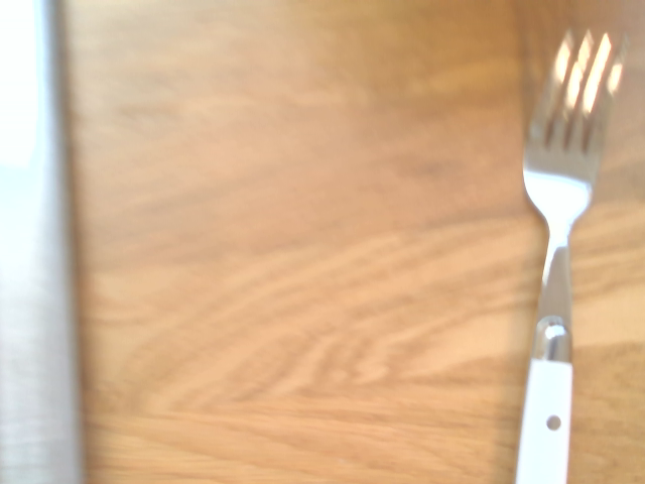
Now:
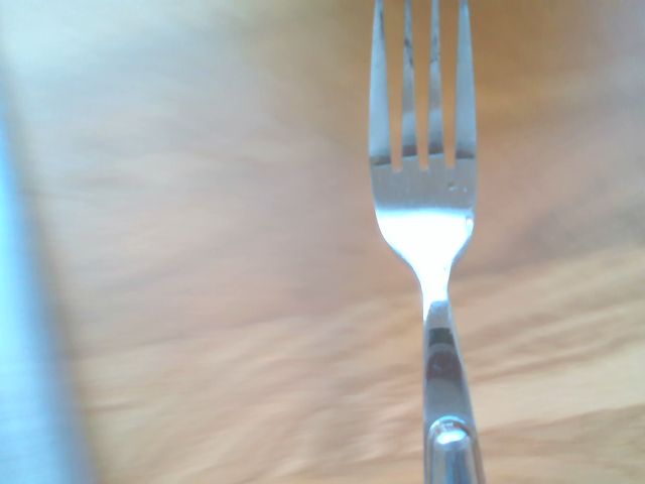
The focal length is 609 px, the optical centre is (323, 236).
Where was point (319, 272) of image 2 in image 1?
[335, 200]
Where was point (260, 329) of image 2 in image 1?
[272, 251]
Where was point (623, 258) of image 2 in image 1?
[625, 206]
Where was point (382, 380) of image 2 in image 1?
[387, 308]
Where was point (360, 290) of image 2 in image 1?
[373, 220]
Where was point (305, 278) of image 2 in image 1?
[320, 205]
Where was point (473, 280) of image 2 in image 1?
[482, 218]
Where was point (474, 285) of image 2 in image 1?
[482, 223]
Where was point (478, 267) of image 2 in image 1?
[488, 205]
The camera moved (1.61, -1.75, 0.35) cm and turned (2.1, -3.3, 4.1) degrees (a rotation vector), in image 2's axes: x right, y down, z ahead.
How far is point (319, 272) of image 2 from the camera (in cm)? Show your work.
In image 1: (335, 200)
Lens distortion: small
Without the rotation = (335, 200) rotated by (-2.1, 3.3, -4.1) degrees = (368, 220)
Disparity in y = 220 - 272 = -52 px
Pixels from centre = 220 - 236 = -16 px
Depth = (focal length * move down - pixels from centre * move ahead) / disparity = (609 * (-1.75) - (-16) * 0.35) / (-52) = (-1065.75 - (-5.6)) / (-52) = -1060.15 / (-52) = 20.4 cm
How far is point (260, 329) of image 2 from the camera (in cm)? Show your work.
In image 1: (272, 251)
Lens distortion: small
Without the rotation = (272, 251) rotated by (-2.1, 3.3, -4.1) degrees = (309, 276)
Disparity in y = 276 - 329 = -53 px
Pixels from centre = 276 - 236 = 40 px
Depth = (focal length * move down - pixels from centre * move ahead) / disparity = (609 * (-1.75) - 40 * 0.35) / (-53) = (-1065.75 - 14) / (-53) = -1079.75 / (-53) = 20.4 cm
